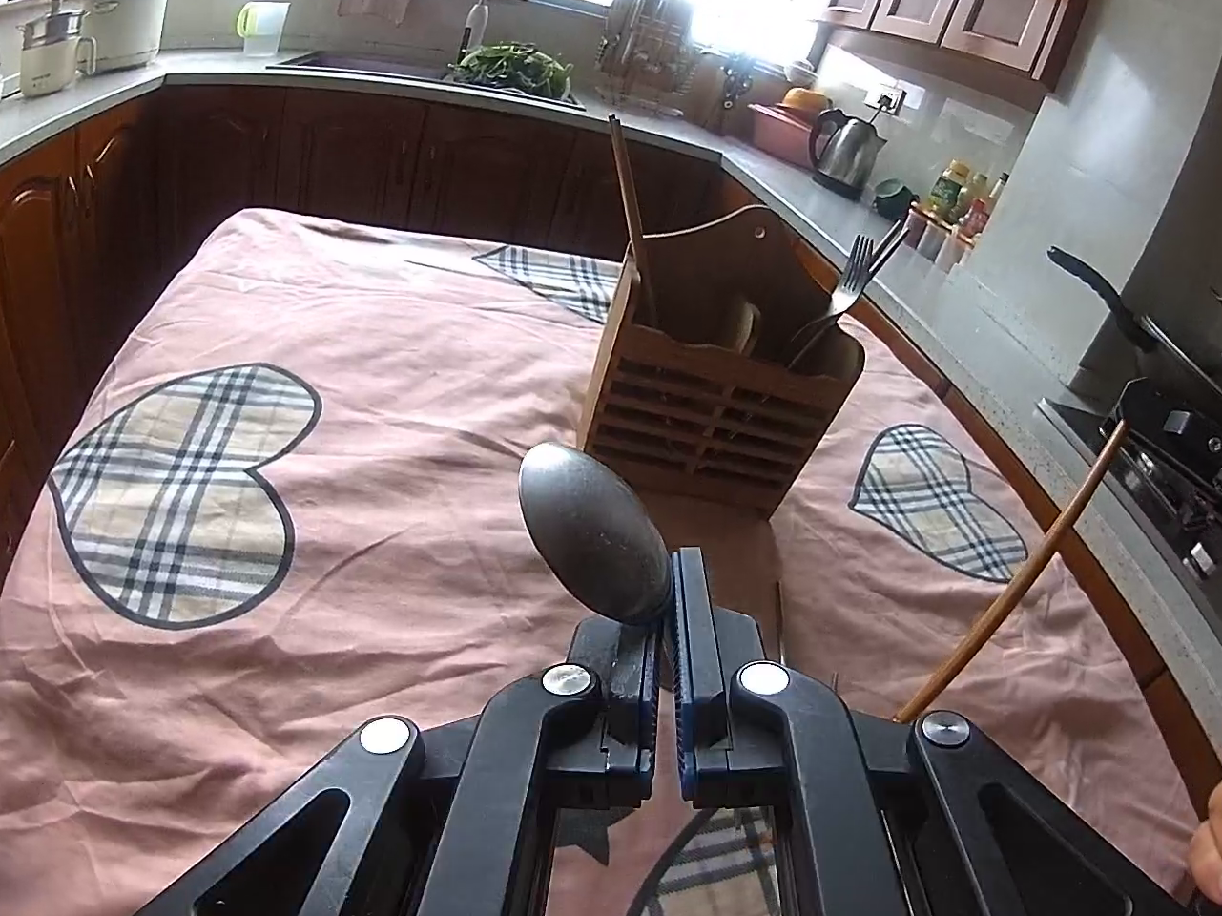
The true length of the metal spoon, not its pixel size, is 37 millimetres.
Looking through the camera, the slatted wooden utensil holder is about 353 millimetres away.
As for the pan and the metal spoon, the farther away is the pan.
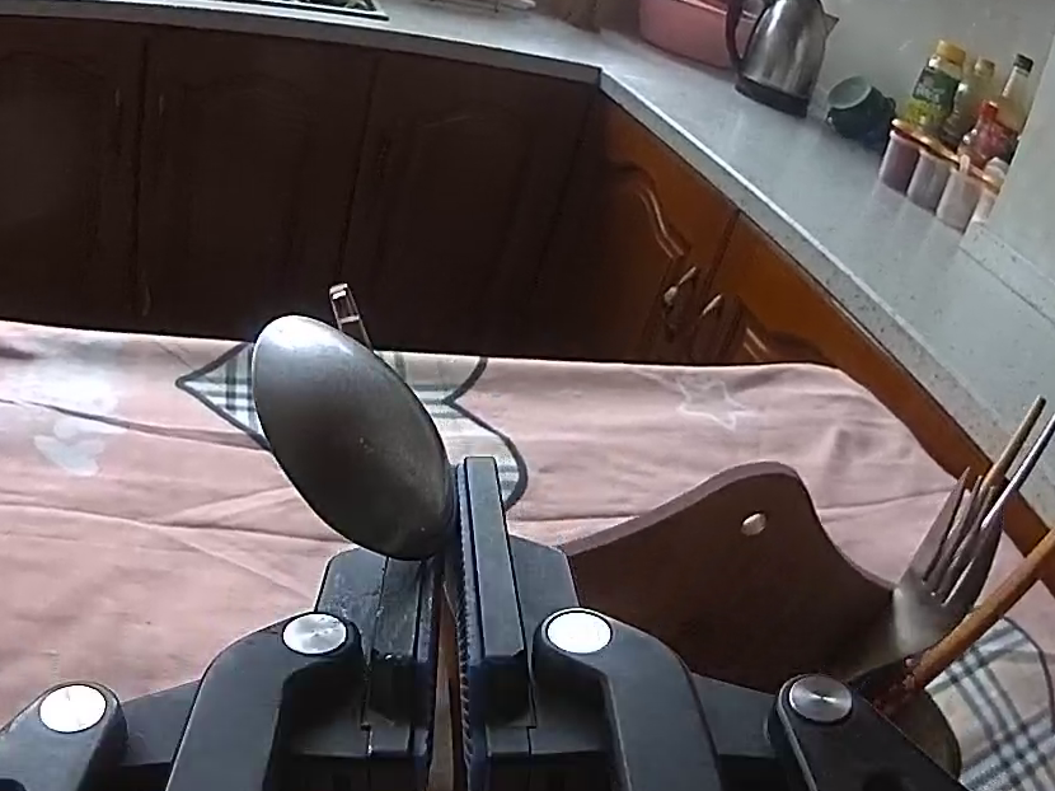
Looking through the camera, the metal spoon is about 92 millimetres away.
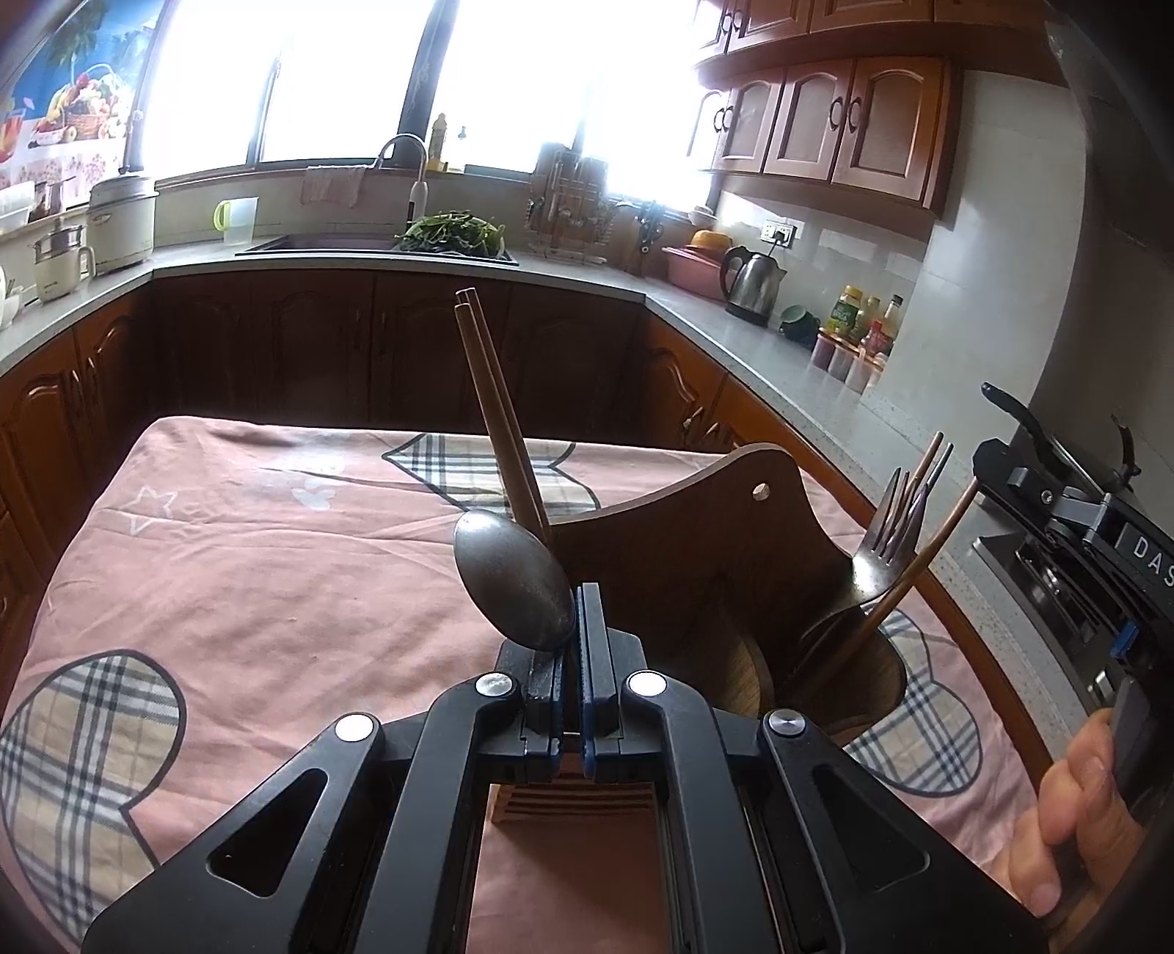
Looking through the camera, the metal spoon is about 91 millimetres away.
